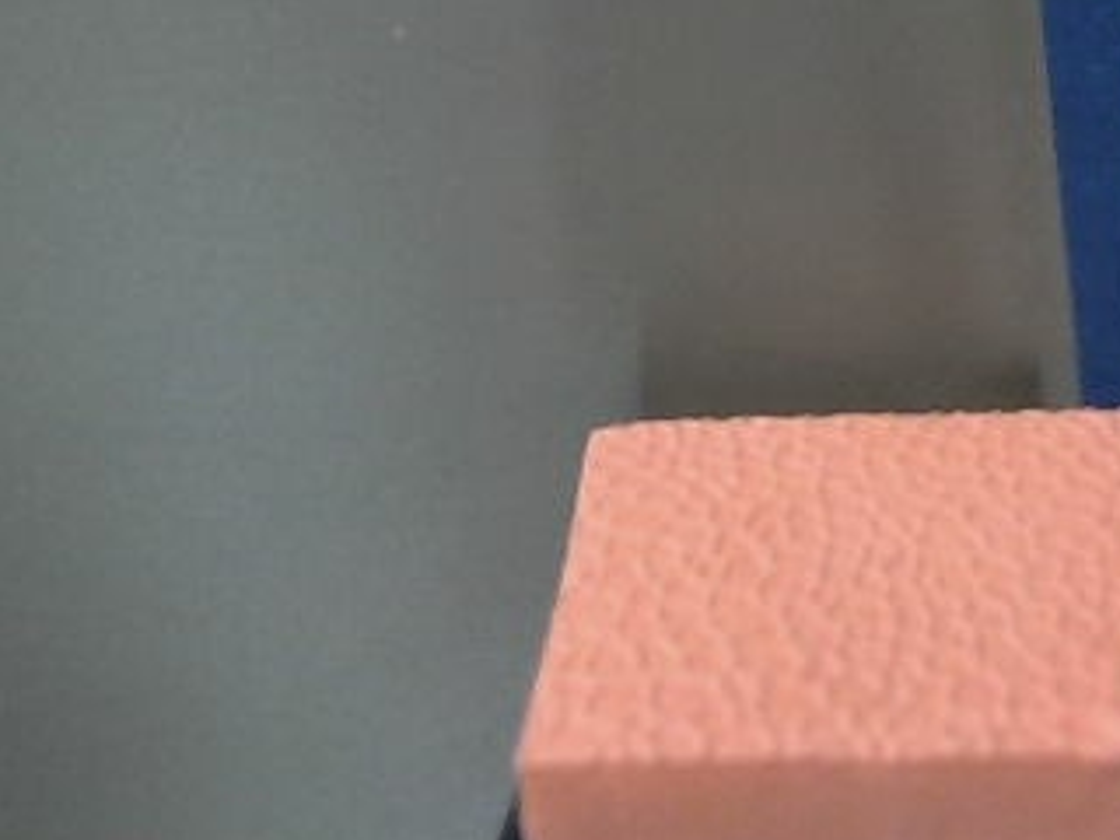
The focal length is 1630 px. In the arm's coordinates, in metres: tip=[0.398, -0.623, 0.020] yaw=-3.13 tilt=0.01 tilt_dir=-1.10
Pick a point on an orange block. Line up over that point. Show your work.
Orange block: pixel (936, 719)
Where the gripper would land: (893, 690)
Gap right in the picture ≈ 0.000 m
Gap up in the picture ≈ 0.025 m
Picture right, in the arm's axes = (cos(yaw), sin(yaw)) = (cos(-3.13), sin(-3.13)) = (-1.000, -0.012)
Picture up, in the arm's axes = (-sin(yaw), cos(yaw)) = (0.012, -1.000)
Move = gap right * picture right + gap up * picture up = 0.000 * (-1.000, -0.012) + 0.025 * (0.012, -1.000) = (0.000, -0.025) m
Goal = tip + move = (0.398, -0.623) + (0.000, -0.025) = (0.398, -0.648) m
Distance to move = sqrt(0.000^2 + (-0.025)^2) = 0.025 m
Lined up already (within 0.02 m)? 0.025 >= 0.02, so no
